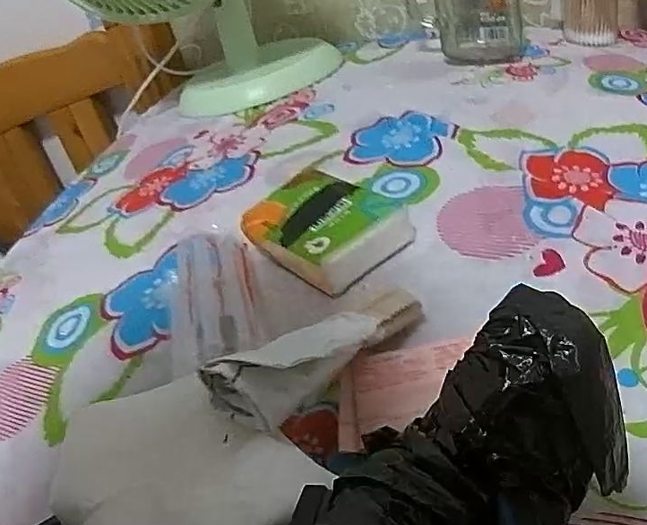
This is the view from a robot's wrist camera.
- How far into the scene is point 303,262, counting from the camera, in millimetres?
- 244 millimetres
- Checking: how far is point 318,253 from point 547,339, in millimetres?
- 140 millimetres
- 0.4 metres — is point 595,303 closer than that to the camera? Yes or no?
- yes
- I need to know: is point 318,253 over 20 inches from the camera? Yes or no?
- no
